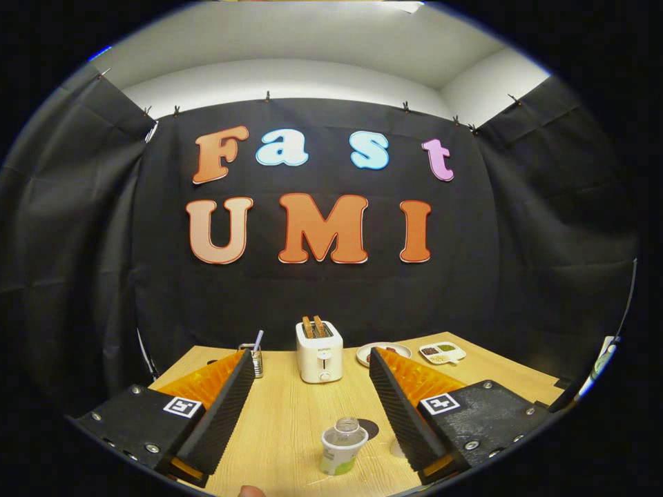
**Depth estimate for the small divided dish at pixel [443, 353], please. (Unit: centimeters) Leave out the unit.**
63.2

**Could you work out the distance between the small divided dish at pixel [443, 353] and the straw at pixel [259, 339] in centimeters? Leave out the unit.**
61.5

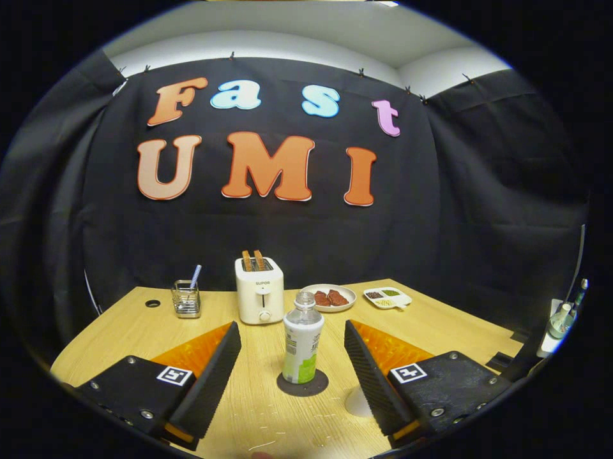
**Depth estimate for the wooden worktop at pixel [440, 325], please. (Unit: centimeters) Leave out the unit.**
44.7

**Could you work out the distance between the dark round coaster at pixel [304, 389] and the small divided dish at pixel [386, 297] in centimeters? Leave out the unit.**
47.2

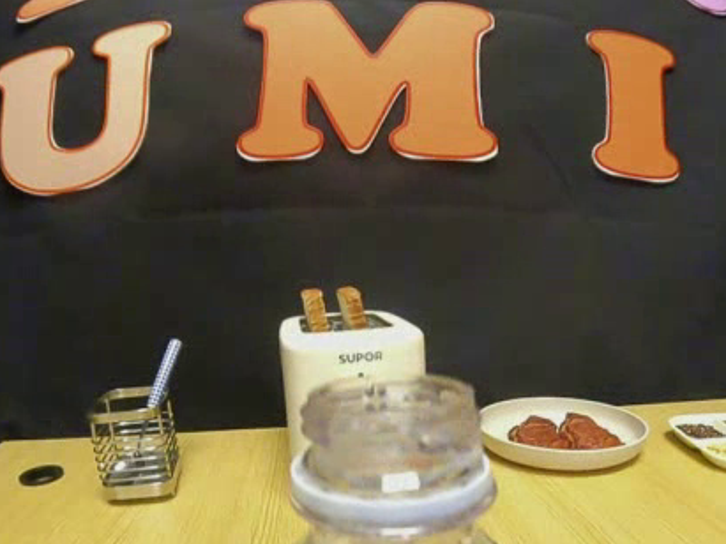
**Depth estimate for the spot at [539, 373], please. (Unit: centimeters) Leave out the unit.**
76.5

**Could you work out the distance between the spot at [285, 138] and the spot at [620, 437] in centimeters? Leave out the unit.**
57.6

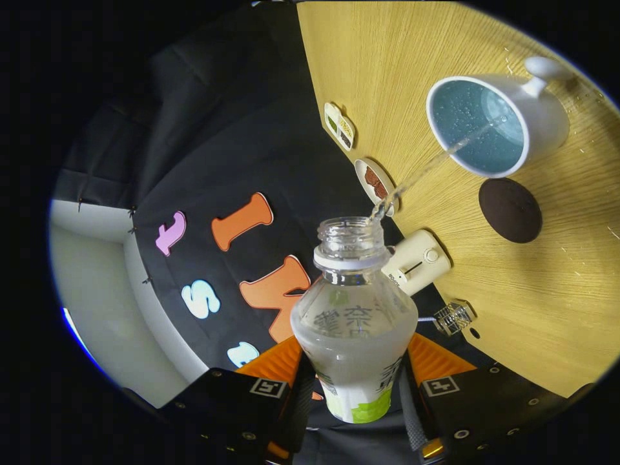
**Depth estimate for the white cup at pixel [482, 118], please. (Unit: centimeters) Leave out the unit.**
10.1

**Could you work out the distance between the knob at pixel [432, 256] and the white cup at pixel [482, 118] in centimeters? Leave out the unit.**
31.6

